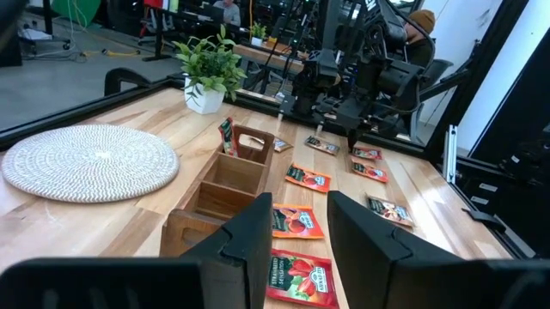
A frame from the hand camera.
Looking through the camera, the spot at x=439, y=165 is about 73.7cm away.
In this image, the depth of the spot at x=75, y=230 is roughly 27.2cm.
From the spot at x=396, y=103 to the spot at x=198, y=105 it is 41.6cm.
